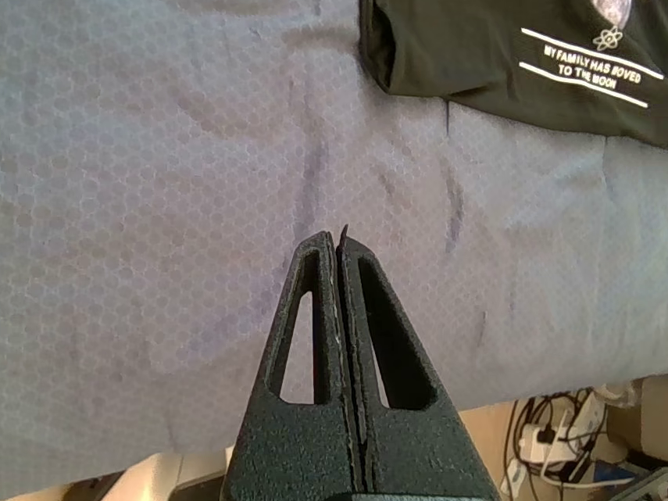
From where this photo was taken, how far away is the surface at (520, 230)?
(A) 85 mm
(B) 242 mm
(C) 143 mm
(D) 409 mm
D
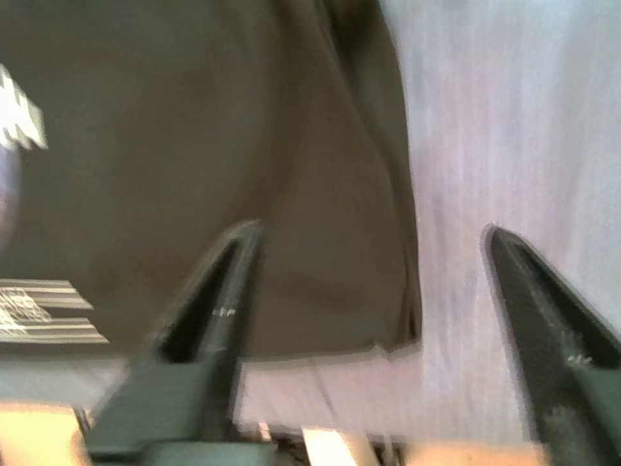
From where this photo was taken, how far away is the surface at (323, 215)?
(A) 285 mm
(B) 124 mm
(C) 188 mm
C
